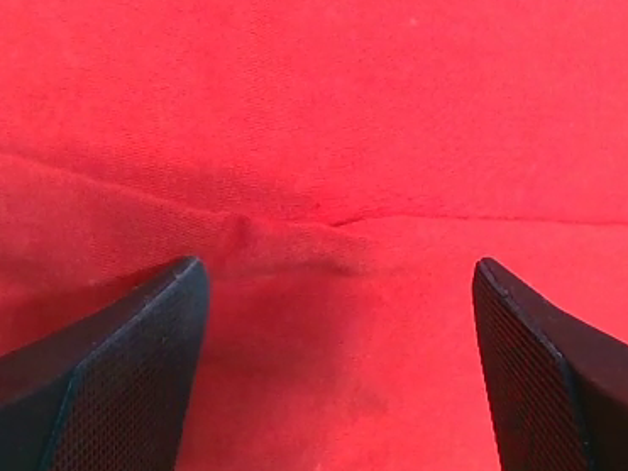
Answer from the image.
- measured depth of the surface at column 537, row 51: 20.1 centimetres.
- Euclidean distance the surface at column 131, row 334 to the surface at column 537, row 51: 15.4 centimetres.
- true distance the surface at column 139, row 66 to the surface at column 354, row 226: 6.4 centimetres.
